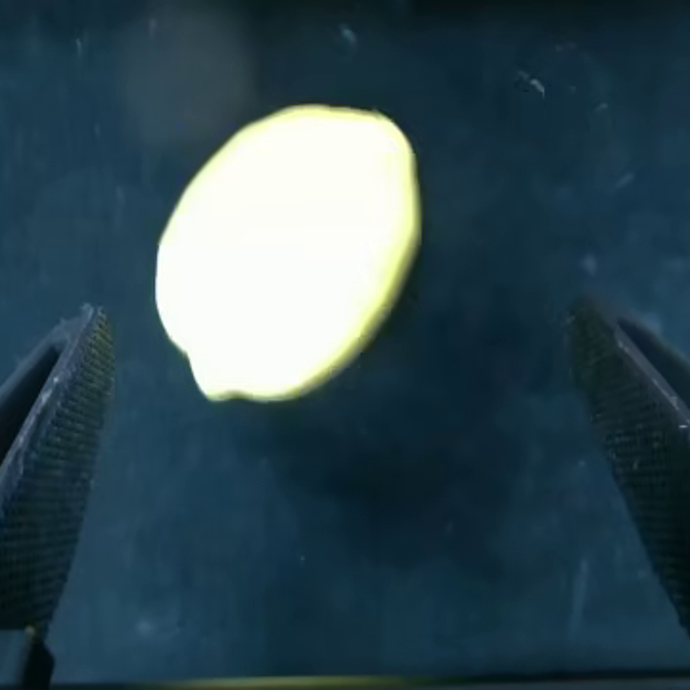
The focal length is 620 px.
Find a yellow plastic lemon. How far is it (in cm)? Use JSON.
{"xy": [288, 246], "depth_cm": 15.2}
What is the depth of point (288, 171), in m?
0.151
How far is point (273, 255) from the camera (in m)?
0.153
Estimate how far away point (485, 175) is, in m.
0.200
